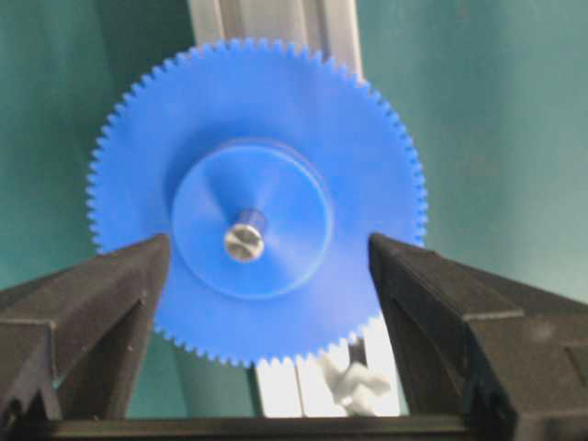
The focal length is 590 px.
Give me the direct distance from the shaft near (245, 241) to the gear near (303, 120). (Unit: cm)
4.7 cm.
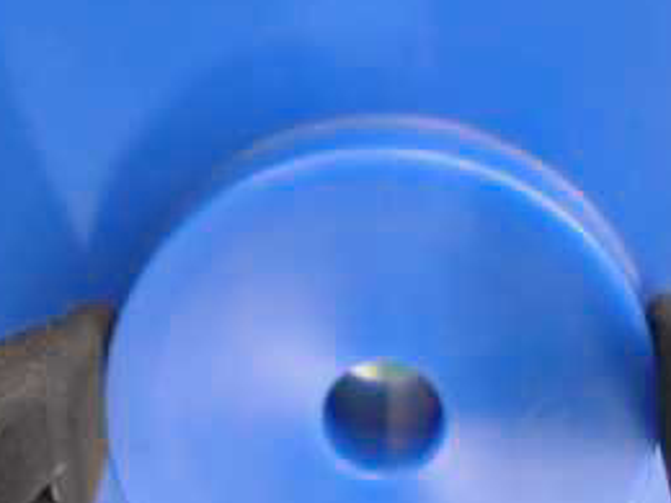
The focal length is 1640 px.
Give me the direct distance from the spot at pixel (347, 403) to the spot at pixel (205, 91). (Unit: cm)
3.6 cm.
